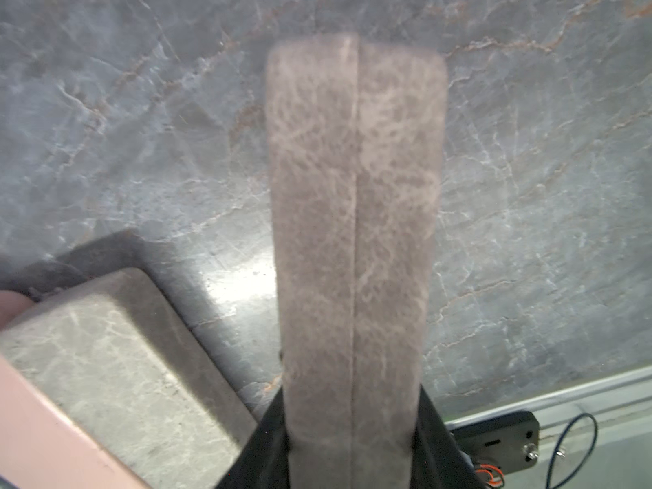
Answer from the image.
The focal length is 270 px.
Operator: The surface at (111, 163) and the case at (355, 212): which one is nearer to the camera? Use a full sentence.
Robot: Of the surface at (111, 163) and the case at (355, 212), the one in front from the camera's view is the case at (355, 212).
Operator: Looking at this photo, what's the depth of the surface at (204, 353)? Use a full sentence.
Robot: From the viewpoint of this photo, the surface at (204, 353) is 19.1 centimeters away.
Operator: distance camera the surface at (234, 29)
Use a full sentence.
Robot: From where the picture was taken, the surface at (234, 29) is about 12.5 centimeters away.
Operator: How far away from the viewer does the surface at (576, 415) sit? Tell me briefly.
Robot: The depth of the surface at (576, 415) is 24.2 centimeters.
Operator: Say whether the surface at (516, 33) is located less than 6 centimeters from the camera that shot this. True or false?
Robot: false
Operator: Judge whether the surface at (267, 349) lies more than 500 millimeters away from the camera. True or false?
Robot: false
